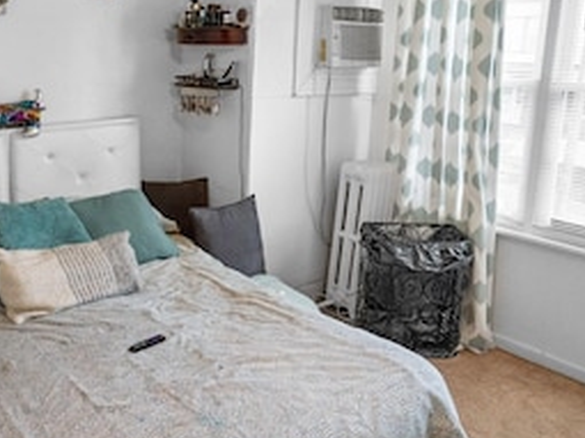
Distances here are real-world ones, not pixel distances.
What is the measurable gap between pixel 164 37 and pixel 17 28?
34.7 inches

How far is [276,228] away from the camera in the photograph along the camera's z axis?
358cm

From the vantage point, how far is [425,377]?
6.89 ft

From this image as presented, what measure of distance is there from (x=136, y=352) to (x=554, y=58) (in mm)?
2540

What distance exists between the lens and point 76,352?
1.95 metres

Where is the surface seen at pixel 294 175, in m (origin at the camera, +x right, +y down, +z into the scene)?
(-0.02, -0.27, 3.58)

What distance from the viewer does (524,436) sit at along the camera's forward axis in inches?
115

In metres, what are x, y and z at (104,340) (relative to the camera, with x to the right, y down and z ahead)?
(-0.65, 0.41, 2.04)

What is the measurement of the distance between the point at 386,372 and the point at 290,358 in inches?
11.4

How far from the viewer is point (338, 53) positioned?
3452 mm

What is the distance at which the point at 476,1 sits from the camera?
3.27m

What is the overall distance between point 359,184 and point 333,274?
1.89 ft

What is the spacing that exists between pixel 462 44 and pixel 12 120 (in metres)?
2.37

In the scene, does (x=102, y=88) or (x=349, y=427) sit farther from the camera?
(x=102, y=88)

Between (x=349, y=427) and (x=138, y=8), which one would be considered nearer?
(x=349, y=427)

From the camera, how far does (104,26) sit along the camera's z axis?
3.05 m

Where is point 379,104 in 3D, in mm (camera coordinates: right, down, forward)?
(503, -732, 3911)

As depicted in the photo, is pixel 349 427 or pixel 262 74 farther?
pixel 262 74

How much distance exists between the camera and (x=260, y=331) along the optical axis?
221 centimetres

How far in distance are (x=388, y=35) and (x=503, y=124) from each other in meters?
0.85

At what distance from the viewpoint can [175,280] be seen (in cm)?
256
